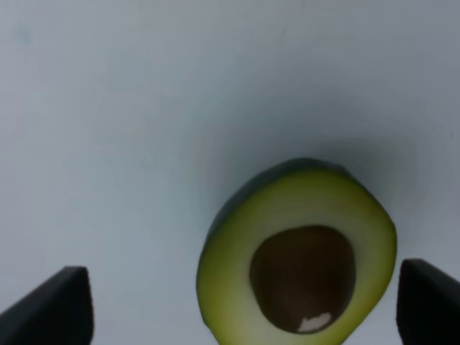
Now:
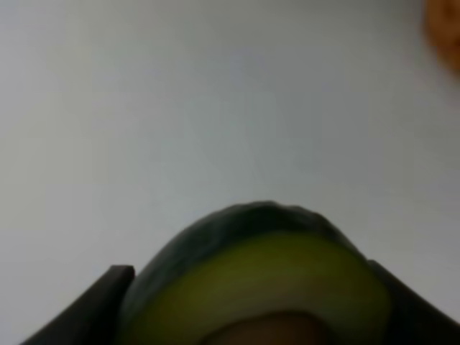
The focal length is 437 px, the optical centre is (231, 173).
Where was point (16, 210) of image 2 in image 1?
out of view
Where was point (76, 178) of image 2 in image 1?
out of view
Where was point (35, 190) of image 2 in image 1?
out of view
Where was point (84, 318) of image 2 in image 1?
on the gripper
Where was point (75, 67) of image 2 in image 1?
out of view
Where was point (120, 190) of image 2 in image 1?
out of view
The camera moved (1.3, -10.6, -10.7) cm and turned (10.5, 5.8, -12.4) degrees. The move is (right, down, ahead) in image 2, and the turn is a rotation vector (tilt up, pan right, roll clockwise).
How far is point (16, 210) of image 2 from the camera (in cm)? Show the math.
In image 1: out of view, so can't triangulate
Depth ≈ 27.8 cm
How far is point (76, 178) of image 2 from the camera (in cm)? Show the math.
In image 1: out of view, so can't triangulate
Depth ≈ 27.3 cm
